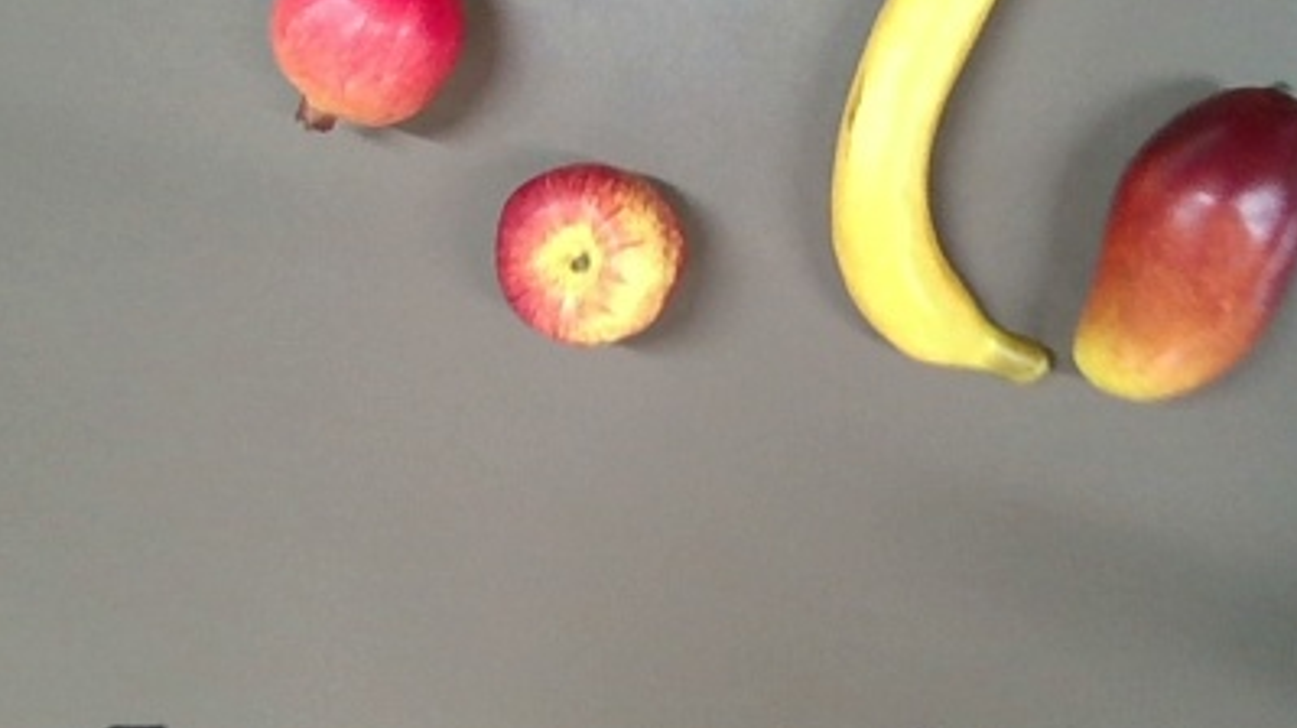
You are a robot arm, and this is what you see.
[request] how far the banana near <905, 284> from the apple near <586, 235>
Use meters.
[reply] Approximately 0.123 m.
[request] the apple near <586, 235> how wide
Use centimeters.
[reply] Close to 7.4 cm.
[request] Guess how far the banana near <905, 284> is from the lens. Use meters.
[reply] 0.482 m.
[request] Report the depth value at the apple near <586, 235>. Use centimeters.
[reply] Close to 48.7 cm.
